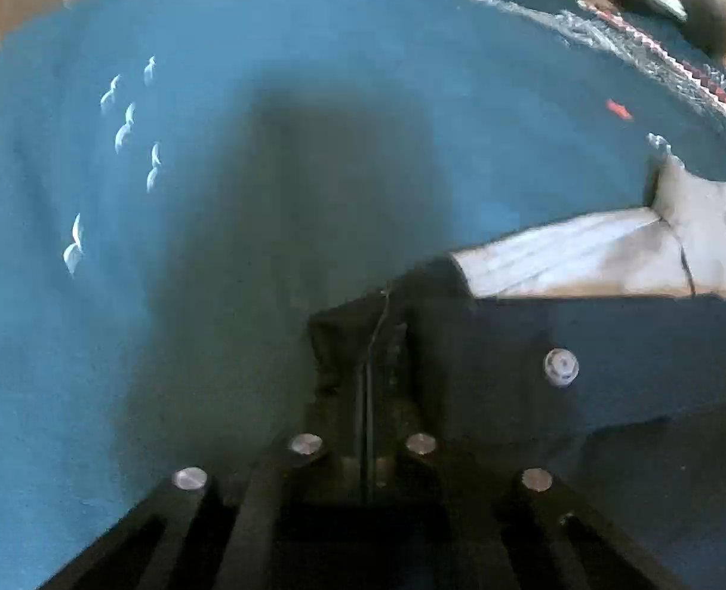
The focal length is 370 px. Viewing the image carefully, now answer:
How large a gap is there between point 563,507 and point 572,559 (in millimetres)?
17

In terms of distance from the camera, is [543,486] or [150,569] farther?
[543,486]

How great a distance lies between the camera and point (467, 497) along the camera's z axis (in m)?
0.070

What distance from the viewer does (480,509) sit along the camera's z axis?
6.7cm

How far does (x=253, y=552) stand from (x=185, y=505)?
0.020 m

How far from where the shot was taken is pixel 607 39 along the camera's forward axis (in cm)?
39.9

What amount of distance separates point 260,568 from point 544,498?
0.061 metres

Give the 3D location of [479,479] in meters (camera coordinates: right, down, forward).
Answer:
(0.027, 0.044, 0.076)

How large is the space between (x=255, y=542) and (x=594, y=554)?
0.222 feet

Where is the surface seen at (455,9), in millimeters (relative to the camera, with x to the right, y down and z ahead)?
(89, -275, 268)

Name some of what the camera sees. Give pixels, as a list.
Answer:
- silver button [561,366]
- blue cloth [68,355]

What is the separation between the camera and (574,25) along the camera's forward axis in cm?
38.8

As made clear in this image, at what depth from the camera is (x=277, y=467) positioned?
79 millimetres

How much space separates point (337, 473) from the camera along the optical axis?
0.265 feet

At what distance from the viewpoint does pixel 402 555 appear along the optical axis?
68 mm

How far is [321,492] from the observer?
3.06 inches
